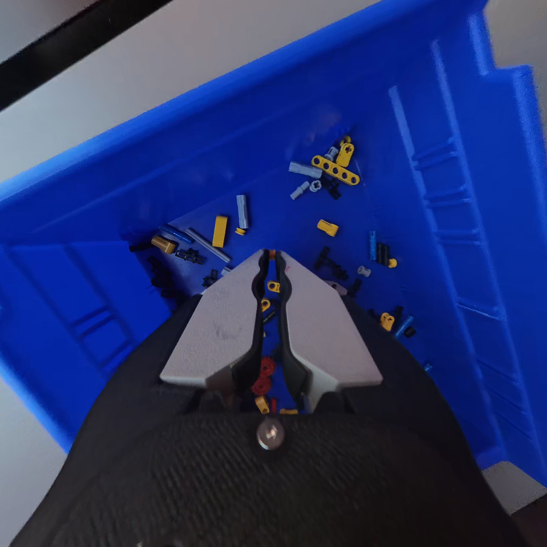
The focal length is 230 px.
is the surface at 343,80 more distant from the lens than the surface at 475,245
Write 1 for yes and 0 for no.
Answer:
0
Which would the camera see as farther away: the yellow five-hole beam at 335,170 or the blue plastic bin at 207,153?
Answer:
yellow five-hole beam
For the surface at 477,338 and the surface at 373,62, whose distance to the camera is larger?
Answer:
surface at 477,338
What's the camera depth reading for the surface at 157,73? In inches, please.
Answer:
6.1
